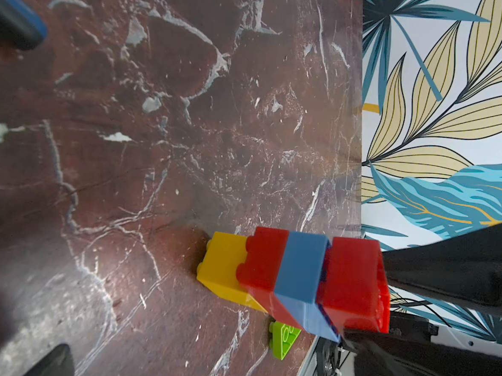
The remaining forward travel before the fingers are even with the small yellow plastic brick at (227, 245) is 3 inches.
Comparing the marble with the blue brick at (298, 275), the fingertips are nearer to the blue brick.
